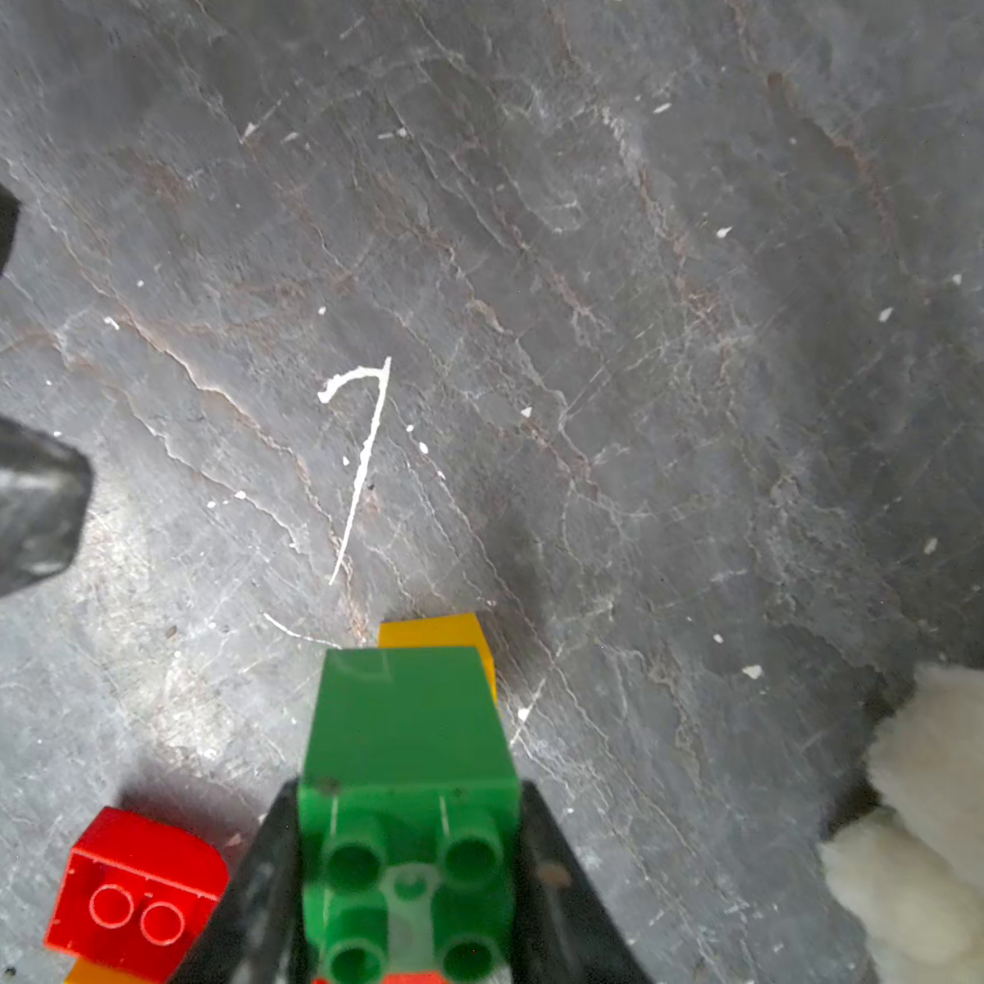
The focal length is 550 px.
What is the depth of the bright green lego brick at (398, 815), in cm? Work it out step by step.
Physical size ≈ 3.1 cm
Opposite edges: (300, 815), (517, 815)
Apparent size = 517 - 300 = 217 px
Distance = focal length × physical size / apparent size = 550 × 3.1 / 217 = 7.9 cm
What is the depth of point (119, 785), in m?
0.18
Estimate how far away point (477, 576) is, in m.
0.18
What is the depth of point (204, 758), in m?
0.18
